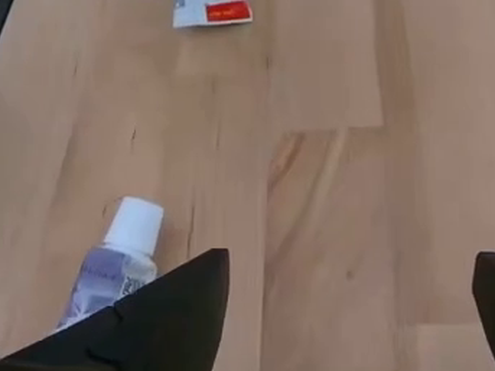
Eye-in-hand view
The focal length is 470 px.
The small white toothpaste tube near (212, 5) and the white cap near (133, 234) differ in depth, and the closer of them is the white cap.
